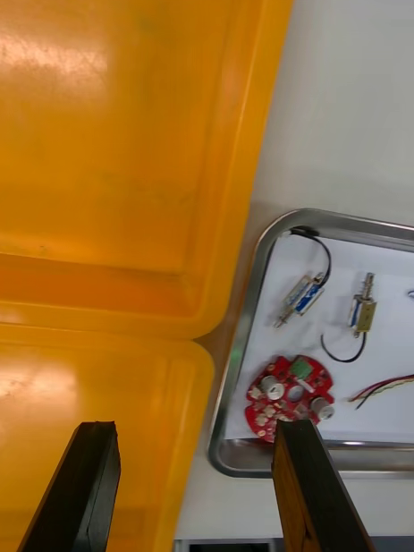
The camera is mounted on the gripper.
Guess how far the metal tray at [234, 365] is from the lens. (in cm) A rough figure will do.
29
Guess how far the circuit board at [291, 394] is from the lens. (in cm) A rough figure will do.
34
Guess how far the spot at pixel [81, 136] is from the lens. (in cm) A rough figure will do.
23
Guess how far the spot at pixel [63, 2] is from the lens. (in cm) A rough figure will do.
21
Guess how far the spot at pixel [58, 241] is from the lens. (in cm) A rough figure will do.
26
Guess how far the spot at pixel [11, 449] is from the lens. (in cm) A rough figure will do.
32
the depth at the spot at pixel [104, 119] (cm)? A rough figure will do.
23
